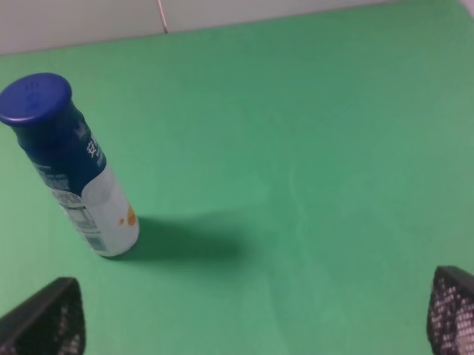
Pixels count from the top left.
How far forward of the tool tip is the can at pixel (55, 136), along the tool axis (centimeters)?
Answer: 17.9 centimeters.
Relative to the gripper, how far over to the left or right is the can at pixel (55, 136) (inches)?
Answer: 4.7 inches left.
